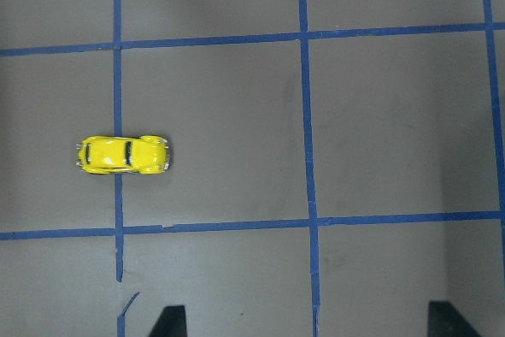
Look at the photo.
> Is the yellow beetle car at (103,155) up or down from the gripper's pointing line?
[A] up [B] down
[A] up
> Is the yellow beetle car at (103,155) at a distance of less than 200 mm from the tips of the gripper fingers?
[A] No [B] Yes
[A] No
